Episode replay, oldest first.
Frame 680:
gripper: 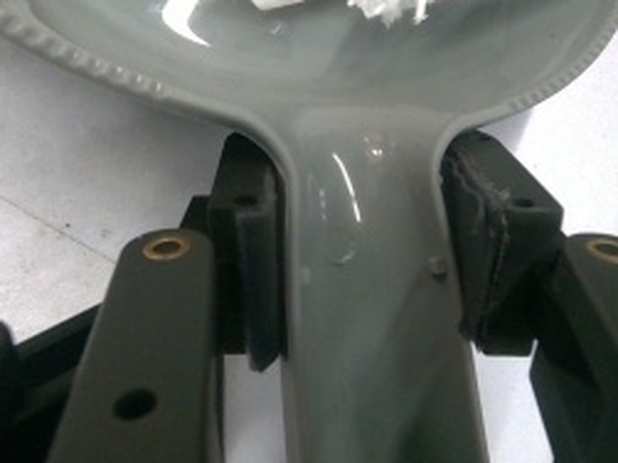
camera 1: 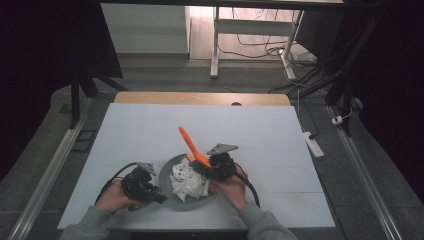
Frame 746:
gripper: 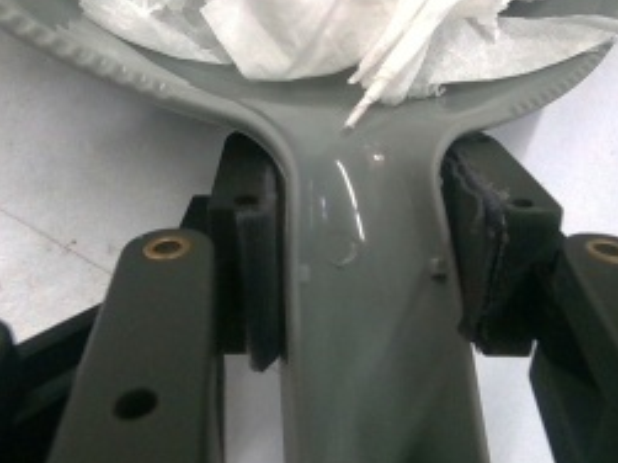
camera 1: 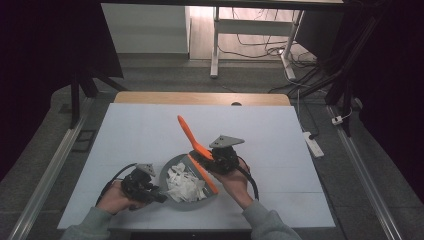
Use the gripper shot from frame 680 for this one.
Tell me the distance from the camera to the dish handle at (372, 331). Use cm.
I'd say 8.5 cm.
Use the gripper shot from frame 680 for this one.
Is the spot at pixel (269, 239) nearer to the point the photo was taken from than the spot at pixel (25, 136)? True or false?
True.
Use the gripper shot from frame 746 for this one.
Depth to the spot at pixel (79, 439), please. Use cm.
4.8 cm from the camera.
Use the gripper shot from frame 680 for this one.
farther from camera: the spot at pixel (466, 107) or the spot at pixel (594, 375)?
the spot at pixel (466, 107)
